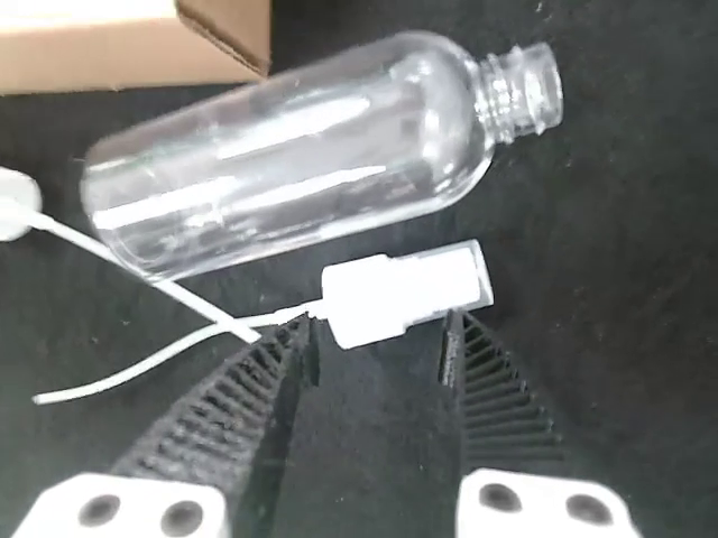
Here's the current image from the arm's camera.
From the image, estimate how long the uncapped bottle really is.
Options: 11.3 centimeters | 3.0 centimeters | 21.9 centimeters | 5.8 centimeters
11.3 centimeters
Looking at the uncapped bottle, how wide is it?
Options: 4.1 centimeters | 8.4 centimeters
4.1 centimeters
depth of the uncapped bottle
Options: 12.0 centimeters | 23.2 centimeters
12.0 centimeters
